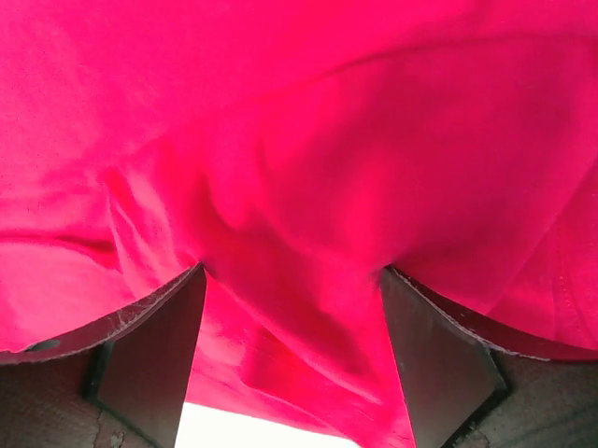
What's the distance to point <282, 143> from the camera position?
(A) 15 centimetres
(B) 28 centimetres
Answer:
A
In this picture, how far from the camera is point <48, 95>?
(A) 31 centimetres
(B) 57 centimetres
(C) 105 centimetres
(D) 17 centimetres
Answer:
D
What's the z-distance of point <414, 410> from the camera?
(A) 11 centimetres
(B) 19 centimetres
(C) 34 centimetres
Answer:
A
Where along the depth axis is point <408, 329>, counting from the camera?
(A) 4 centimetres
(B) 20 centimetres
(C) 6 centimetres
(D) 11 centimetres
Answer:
D
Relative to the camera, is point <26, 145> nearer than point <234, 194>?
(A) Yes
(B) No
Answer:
B
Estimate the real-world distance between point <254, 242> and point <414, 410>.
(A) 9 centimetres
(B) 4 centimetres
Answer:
A
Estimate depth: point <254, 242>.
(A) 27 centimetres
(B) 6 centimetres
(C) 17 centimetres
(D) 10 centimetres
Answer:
C
